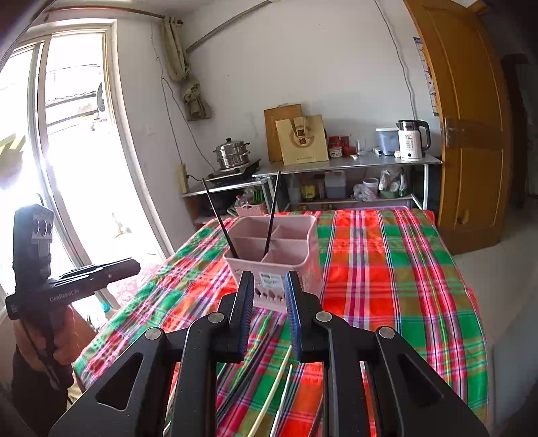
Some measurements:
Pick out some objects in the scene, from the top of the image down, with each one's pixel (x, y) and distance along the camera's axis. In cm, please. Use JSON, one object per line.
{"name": "wooden cutting board", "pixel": [272, 115], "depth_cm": 147.7}
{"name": "blue plastic container", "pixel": [388, 140], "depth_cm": 111.3}
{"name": "white electric kettle", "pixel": [412, 149], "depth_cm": 89.1}
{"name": "pink plastic basket", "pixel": [260, 209], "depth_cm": 140.2}
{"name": "pink plastic basket", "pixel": [294, 245], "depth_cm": 32.0}

